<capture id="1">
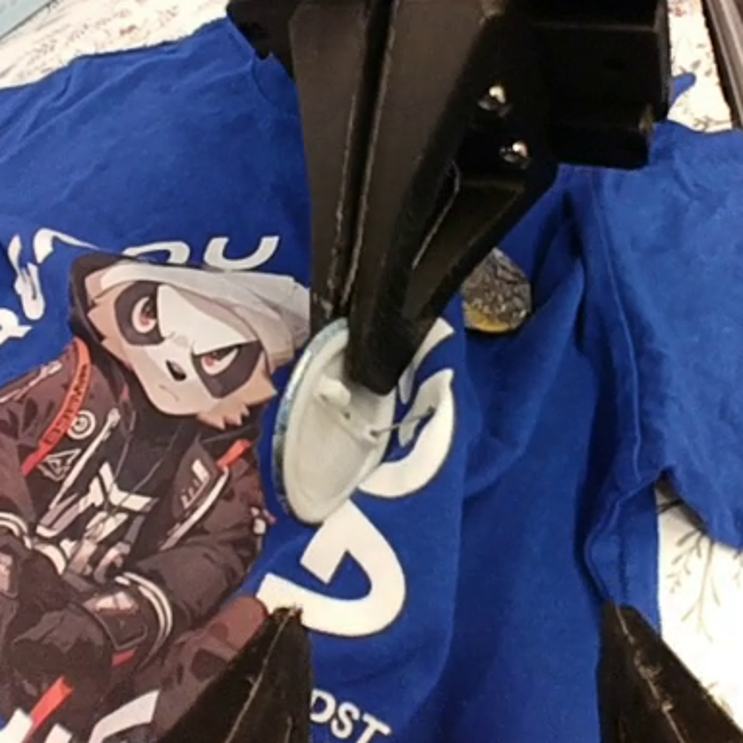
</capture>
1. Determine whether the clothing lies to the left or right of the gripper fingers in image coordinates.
left
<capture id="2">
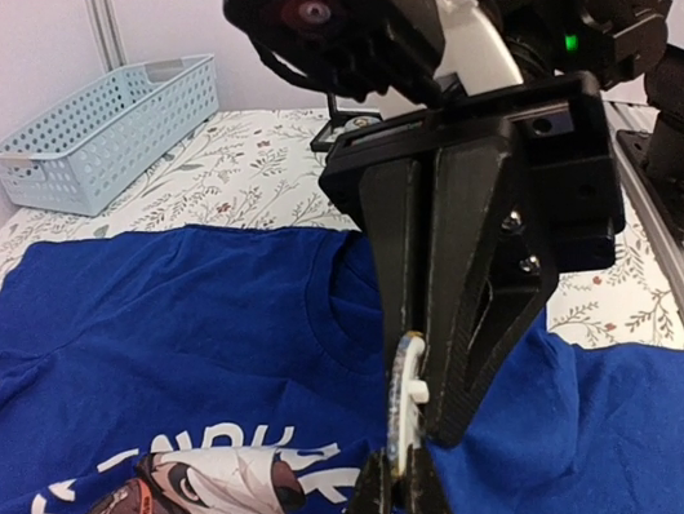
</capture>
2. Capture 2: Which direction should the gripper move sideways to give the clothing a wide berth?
right
